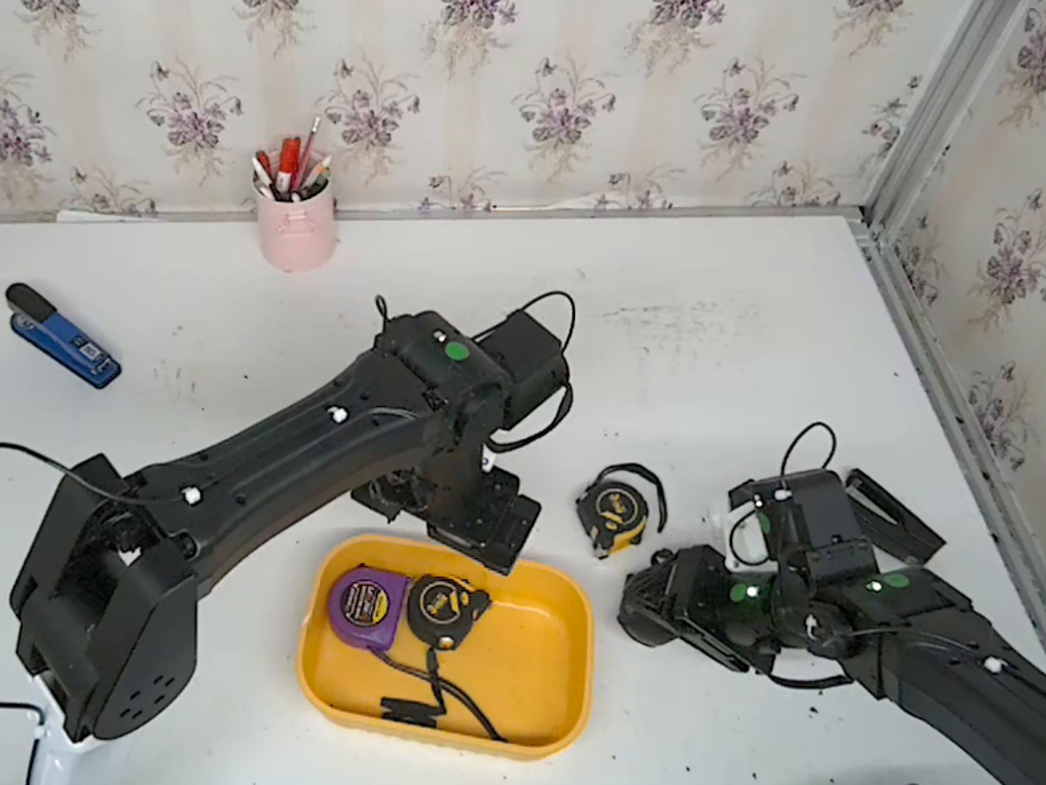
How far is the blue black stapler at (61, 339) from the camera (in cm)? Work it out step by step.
Edges: (4, 296), (118, 382)
Physical size ≈ 16.0 cm
Size in pixels = √((118 − 4)² + (382 − 296)²) = 143 px
Focal length ≈ 970 px
Depth = focal length × physical size ÷ size in pixels = 970 × 16.0 ÷ 143 = 108.5 cm
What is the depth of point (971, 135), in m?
1.112
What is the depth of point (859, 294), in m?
1.177
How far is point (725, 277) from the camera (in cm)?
119.1
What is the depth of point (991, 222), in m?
1.072
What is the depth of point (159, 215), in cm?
125.9
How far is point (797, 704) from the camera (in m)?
0.853
